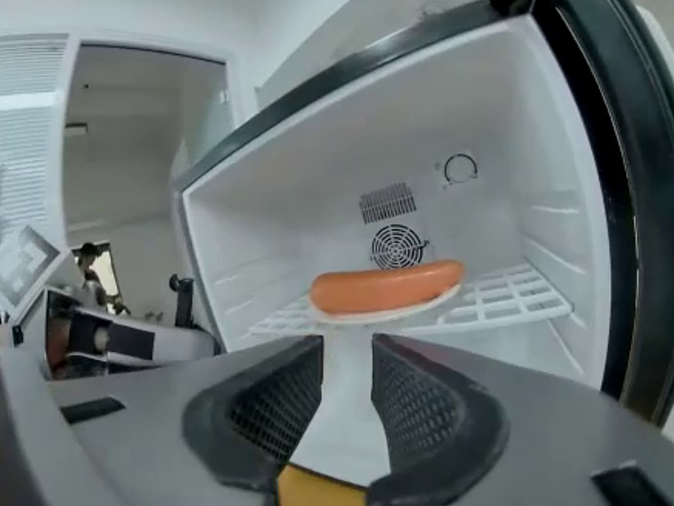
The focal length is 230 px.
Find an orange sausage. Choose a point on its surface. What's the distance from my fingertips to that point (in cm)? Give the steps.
Where the fingertips would meet: pixel (336, 329), depth ≈ 10.7 cm
Orange sausage: pixel (383, 286), depth ≈ 22.2 cm
Forward = object depth - fingertip depth = 22.2 - 10.7 = 11.5 cm
Right of the fingertips ≈ 3.9 cm
Down from the fingertips ≈ 1.2 cm
Distance = √(forward² + right² + down²) = √(11.5² + 3.9² + 1.2²) = 12.2 cm
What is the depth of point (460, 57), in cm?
12.5
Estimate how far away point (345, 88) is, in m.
0.150
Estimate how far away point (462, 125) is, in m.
0.246
